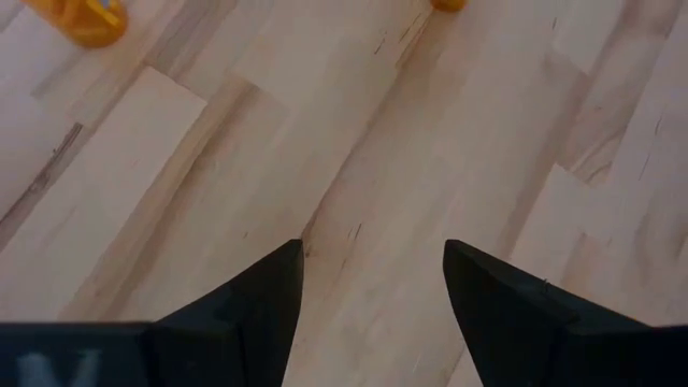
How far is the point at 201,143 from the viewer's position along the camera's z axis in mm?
213

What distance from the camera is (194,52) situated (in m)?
0.22

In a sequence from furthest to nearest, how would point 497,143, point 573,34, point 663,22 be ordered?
point 663,22 → point 573,34 → point 497,143

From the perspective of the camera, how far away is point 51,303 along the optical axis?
0.19 m

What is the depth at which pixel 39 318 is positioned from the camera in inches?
7.41

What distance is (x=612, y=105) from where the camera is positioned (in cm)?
28.3

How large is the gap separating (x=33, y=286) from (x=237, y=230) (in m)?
0.11

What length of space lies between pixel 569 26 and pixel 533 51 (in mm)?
43

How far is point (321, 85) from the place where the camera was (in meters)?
0.23

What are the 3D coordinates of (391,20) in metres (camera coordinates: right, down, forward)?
(0.032, -0.125, 0.246)

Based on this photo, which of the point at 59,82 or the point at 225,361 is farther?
the point at 59,82

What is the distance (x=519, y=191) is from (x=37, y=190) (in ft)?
1.01

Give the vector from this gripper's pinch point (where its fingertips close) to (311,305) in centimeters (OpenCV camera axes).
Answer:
(-3.2, 5.0, 11.1)

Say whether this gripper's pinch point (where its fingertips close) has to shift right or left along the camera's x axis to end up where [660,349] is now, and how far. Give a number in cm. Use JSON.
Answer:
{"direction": "right", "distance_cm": 2.8}

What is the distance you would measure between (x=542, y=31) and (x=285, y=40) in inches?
7.98

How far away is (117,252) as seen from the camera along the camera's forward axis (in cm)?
19.9

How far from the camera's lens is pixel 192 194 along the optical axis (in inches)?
8.26

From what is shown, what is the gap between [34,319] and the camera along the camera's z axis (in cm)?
18.8

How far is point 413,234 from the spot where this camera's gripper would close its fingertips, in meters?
0.13

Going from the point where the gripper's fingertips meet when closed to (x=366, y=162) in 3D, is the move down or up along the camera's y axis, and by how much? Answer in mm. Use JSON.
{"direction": "up", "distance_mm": 42}

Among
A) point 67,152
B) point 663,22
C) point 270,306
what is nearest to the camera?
point 270,306

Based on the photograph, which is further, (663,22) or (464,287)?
(663,22)

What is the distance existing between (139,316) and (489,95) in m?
0.28

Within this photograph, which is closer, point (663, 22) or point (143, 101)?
point (143, 101)

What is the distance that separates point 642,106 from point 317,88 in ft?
0.90

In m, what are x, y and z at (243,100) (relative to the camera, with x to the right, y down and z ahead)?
(-0.065, -0.061, 0.220)

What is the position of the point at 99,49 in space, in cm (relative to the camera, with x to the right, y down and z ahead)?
(-14.6, -8.7, 20.4)
